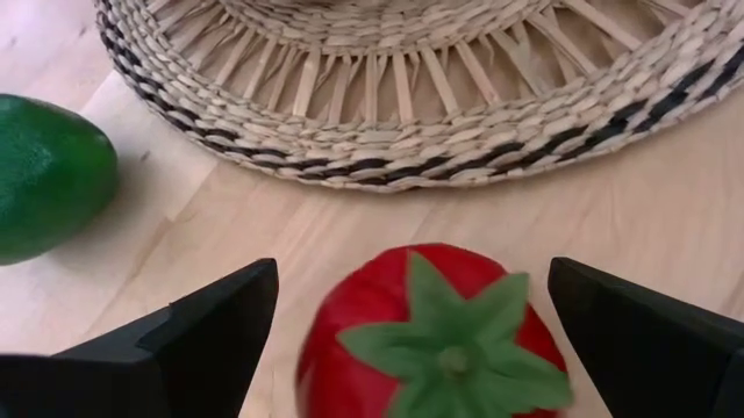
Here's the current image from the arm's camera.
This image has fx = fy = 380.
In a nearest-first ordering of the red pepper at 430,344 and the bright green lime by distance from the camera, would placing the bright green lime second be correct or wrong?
correct

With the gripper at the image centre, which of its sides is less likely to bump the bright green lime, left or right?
right

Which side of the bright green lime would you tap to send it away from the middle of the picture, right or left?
right

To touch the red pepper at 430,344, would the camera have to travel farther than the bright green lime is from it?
no

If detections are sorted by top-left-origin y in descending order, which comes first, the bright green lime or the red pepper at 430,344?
the red pepper

